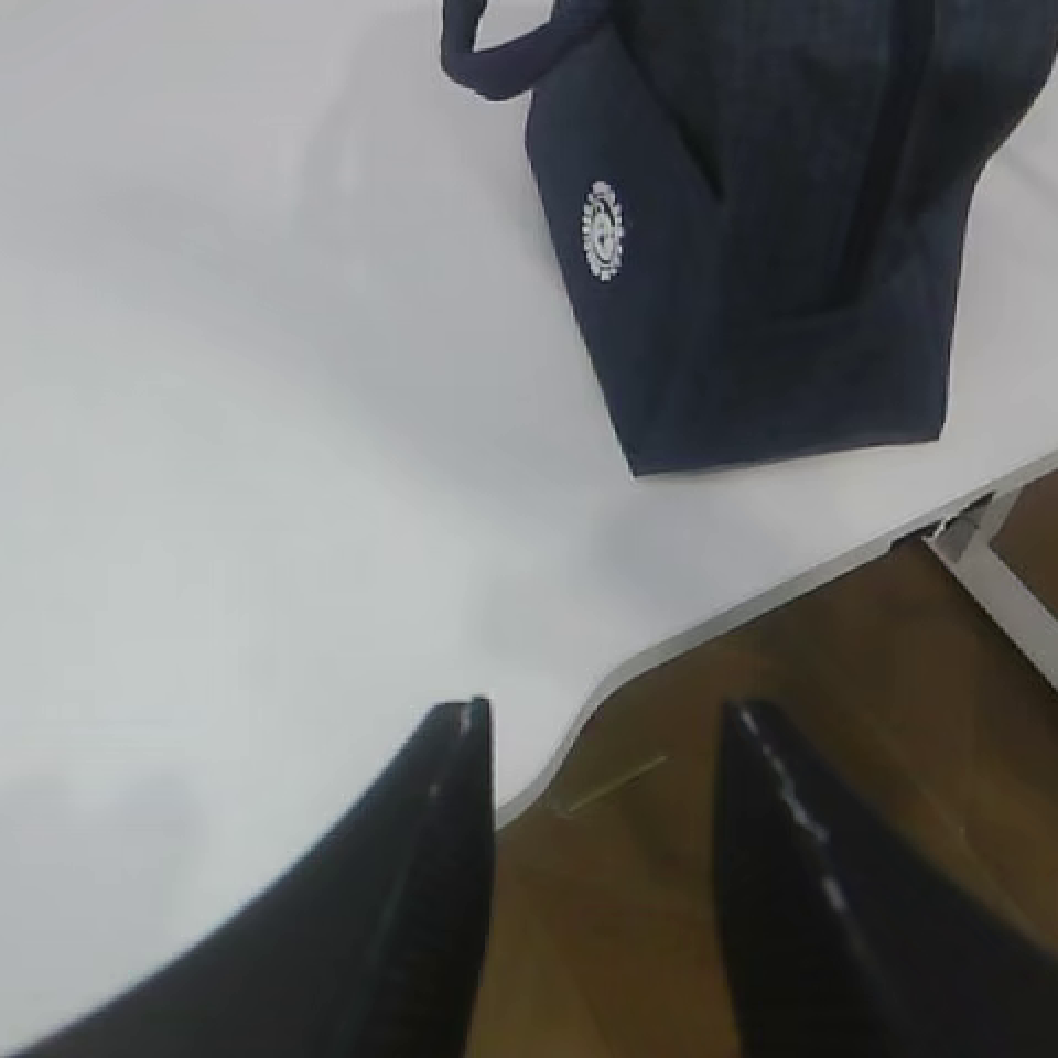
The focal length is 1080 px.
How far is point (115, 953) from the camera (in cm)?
29.5
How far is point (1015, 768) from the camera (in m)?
1.08
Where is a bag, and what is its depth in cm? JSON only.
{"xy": [754, 166], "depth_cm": 29.0}
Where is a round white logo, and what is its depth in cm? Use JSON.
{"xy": [602, 221], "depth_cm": 37.9}
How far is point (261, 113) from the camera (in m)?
0.52
